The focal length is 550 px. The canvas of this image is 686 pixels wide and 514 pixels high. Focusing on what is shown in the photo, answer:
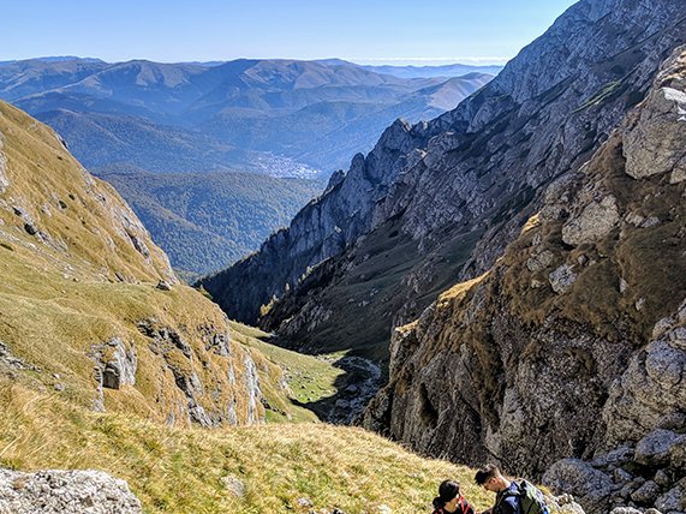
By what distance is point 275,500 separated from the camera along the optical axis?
14.3 meters

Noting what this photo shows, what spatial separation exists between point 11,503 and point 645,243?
141ft

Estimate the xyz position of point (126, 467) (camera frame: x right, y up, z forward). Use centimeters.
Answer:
(-489, -490, 1272)

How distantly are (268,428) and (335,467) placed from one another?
4.36 meters

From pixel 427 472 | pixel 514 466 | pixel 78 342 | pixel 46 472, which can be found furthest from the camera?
pixel 78 342

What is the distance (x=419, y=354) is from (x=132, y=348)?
101ft

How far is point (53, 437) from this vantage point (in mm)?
11719

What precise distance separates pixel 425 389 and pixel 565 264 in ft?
63.4

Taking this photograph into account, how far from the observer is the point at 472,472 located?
23580 mm

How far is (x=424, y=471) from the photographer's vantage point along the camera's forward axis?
20.5 m

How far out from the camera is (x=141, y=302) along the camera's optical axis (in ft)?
230

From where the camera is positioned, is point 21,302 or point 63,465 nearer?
point 63,465

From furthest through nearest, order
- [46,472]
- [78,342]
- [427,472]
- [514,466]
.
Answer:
1. [78,342]
2. [514,466]
3. [427,472]
4. [46,472]

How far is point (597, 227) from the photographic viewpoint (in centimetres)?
4530

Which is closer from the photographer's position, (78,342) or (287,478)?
(287,478)

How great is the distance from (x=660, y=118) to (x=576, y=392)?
24315mm

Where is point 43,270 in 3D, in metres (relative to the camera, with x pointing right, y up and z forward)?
(-37.75, -2.30, 74.36)

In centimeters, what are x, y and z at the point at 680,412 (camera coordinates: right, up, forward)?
(1947, -901, 2920)

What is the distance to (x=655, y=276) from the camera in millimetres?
37830

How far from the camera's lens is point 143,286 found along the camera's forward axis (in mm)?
82548

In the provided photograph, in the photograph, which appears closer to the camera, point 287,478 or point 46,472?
point 46,472

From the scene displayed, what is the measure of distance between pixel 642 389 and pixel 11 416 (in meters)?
32.1

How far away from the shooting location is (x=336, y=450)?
19.5 meters
